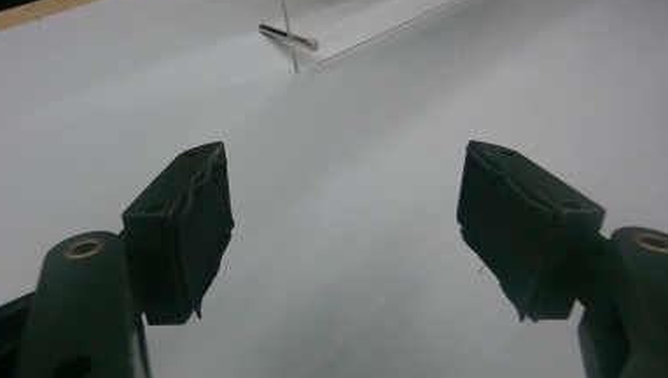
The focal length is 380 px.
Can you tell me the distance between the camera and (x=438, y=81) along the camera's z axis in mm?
248

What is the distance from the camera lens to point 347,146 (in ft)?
0.69

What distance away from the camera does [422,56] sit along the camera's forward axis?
10.57 inches

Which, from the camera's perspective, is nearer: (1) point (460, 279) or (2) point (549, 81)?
(1) point (460, 279)

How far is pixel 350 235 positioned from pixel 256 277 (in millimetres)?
45

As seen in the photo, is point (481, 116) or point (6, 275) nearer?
point (6, 275)

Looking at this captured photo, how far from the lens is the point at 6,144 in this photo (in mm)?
214

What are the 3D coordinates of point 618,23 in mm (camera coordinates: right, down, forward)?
(219, -128, 296)

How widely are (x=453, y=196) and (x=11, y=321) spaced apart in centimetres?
16.9

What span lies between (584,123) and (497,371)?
0.522 feet

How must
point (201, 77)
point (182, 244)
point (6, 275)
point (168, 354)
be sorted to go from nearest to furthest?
point (182, 244) → point (168, 354) → point (6, 275) → point (201, 77)

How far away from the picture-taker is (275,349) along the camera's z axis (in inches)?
5.52

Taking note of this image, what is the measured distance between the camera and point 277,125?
0.22 metres

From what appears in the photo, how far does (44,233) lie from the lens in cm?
17.4

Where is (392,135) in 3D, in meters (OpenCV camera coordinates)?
(0.033, -0.030, 0.216)

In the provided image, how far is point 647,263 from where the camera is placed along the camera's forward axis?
0.216 ft

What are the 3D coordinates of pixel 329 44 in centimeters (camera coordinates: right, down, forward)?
(-0.3, -10.7, 28.1)

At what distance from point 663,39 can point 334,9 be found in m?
0.24

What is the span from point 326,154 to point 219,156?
115 millimetres

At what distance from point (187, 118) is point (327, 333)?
15.5 cm

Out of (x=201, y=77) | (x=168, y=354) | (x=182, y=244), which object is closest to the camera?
(x=182, y=244)

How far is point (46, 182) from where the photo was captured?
7.67 inches

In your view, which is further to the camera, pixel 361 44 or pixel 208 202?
pixel 361 44
